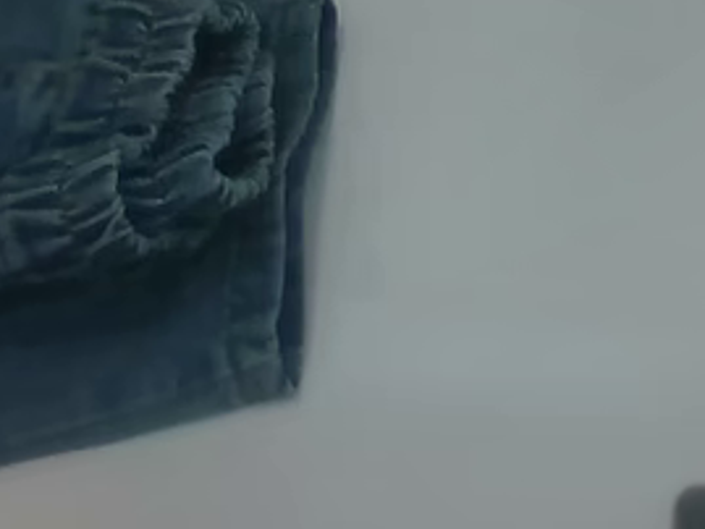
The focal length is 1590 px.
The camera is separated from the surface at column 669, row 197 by 54.6 centimeters.
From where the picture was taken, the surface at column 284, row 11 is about 60.5 centimeters away.
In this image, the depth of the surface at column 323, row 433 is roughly 50.1 centimeters.
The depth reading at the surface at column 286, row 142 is 57.0 centimeters.
